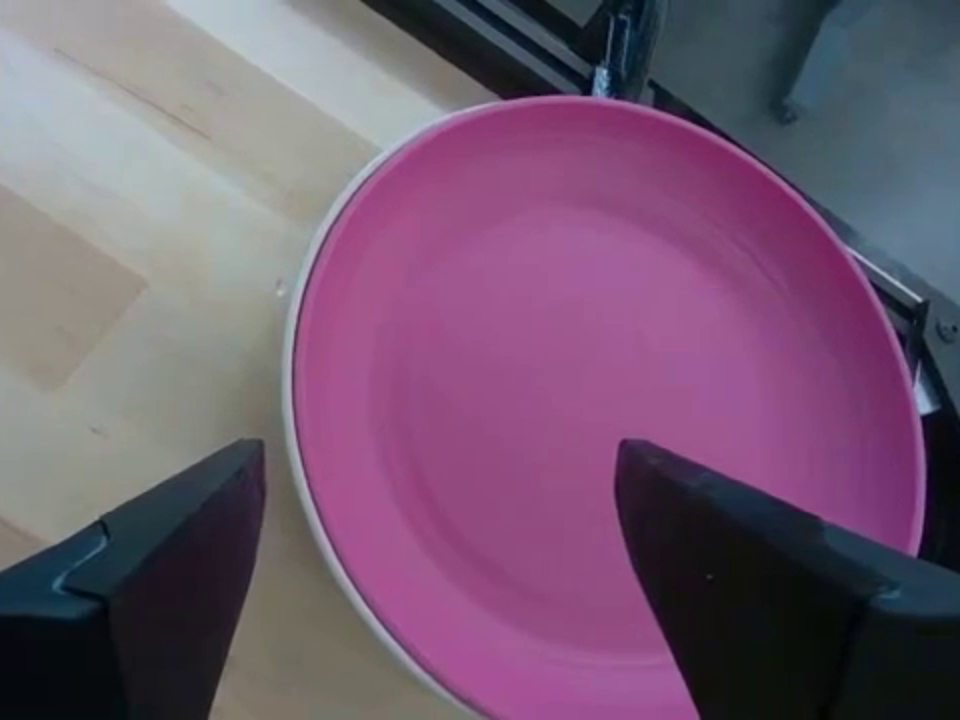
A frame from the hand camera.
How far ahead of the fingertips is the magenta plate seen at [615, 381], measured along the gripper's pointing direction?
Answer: 10.2 centimetres
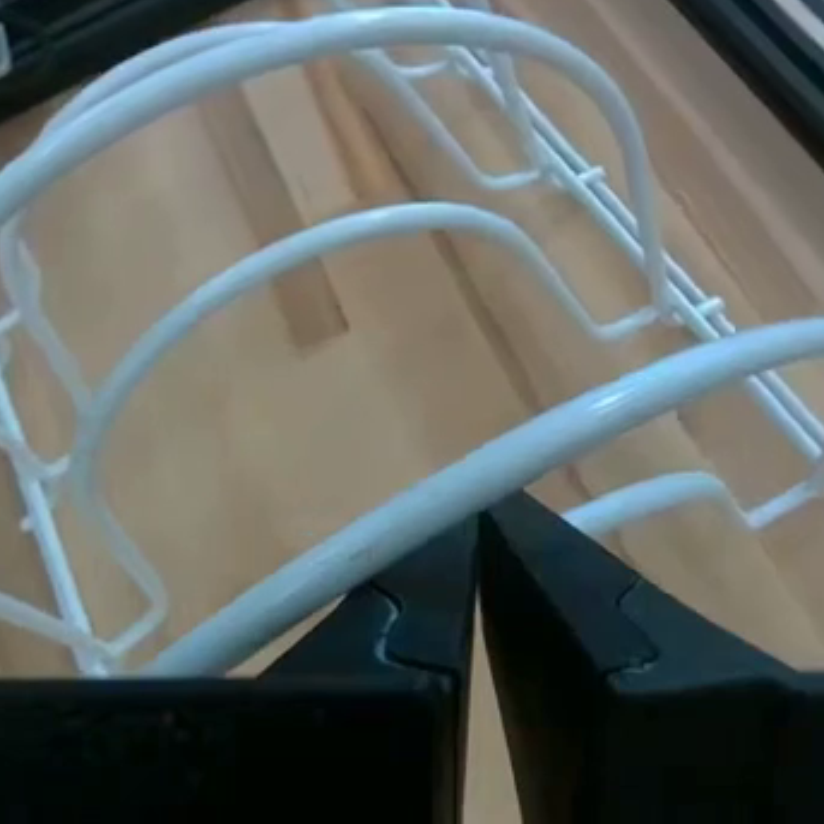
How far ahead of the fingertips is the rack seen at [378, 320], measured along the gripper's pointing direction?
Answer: 18.8 centimetres
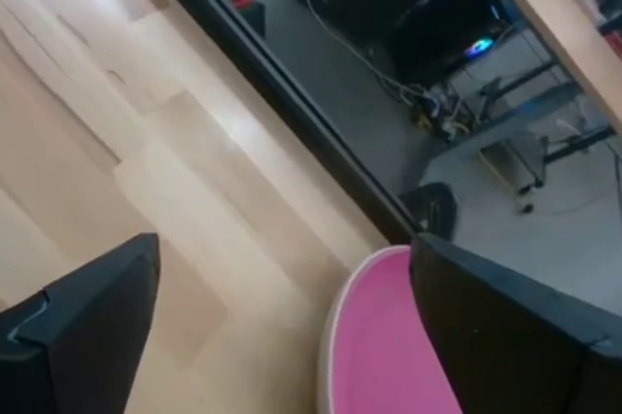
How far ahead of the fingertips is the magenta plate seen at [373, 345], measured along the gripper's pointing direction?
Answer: 12.4 centimetres
